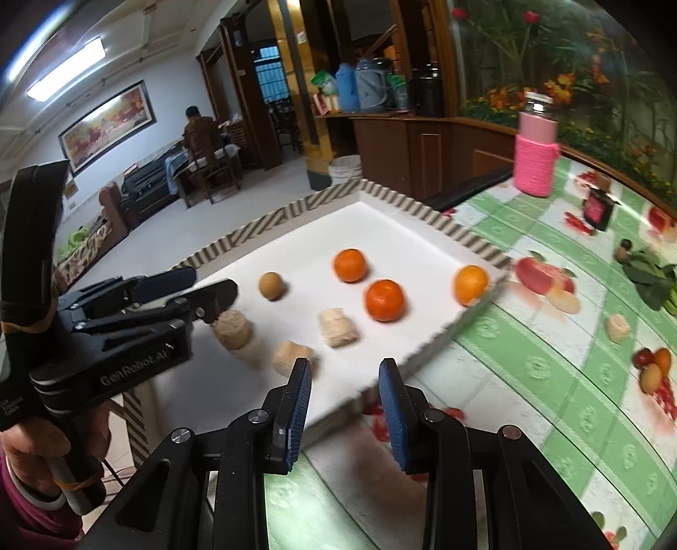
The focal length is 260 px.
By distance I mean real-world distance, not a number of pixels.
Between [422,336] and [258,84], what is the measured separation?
148.41 inches

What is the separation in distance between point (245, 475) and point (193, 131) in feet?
10.461

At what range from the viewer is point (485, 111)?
878 mm

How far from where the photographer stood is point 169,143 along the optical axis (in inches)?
124.25

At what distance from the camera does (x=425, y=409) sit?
0.271 feet

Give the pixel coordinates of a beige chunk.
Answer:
[292,358]

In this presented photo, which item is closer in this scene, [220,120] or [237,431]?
[237,431]

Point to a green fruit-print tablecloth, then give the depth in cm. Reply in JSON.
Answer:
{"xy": [550, 381], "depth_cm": 14.7}

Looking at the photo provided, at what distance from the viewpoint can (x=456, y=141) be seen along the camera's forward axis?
1.083m

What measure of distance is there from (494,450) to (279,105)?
4.577m

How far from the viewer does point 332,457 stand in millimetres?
148

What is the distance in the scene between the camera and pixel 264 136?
292.1 cm

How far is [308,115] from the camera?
169.0 cm

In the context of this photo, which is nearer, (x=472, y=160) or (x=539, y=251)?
(x=539, y=251)

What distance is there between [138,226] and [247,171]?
76.57 inches

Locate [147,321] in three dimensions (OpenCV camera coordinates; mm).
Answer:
(-94, 10, 102)

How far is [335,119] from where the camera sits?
159.9 cm

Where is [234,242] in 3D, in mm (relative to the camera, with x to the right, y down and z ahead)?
(-118, -66, 268)

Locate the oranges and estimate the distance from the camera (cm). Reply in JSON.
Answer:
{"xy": [384, 299], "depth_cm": 18.9}

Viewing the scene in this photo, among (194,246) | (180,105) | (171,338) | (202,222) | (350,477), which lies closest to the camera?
(171,338)
